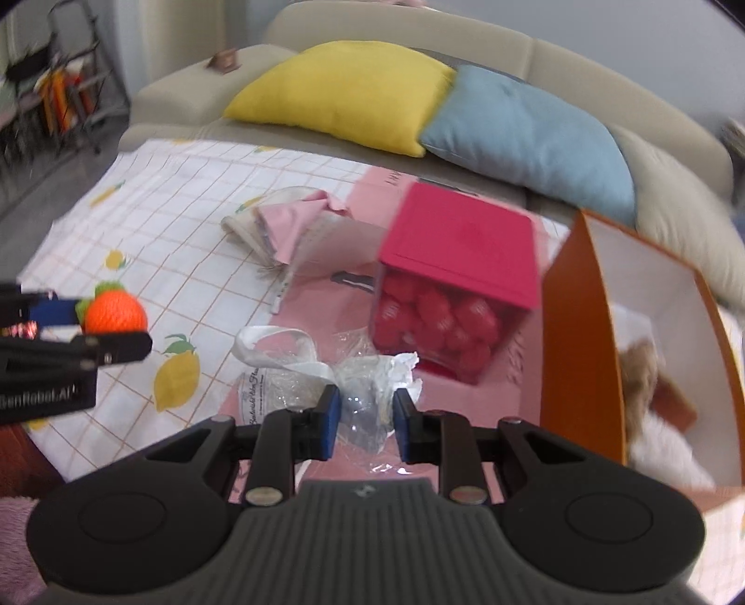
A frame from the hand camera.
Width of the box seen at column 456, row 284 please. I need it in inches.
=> 4.5 in
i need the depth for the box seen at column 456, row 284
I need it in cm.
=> 23.3 cm
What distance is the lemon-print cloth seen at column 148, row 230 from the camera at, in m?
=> 0.423 m
